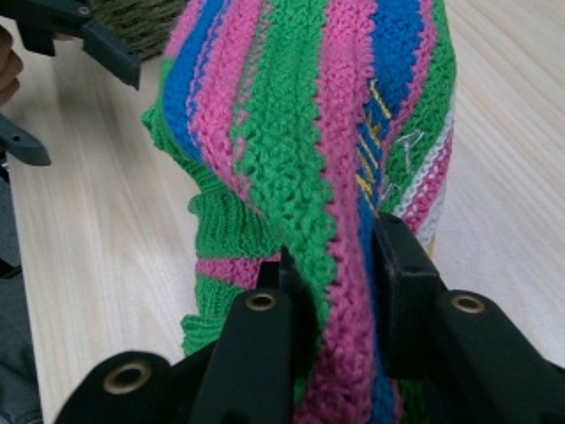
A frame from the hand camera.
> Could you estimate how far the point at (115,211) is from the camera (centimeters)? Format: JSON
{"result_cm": 26.9}
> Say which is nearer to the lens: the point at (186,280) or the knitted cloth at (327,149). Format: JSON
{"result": "knitted cloth at (327,149)"}
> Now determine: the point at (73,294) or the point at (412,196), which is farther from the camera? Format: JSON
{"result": "point at (73,294)"}
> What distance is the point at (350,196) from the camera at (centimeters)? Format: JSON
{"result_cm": 8.1}
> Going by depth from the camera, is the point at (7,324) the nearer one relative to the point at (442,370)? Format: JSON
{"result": false}
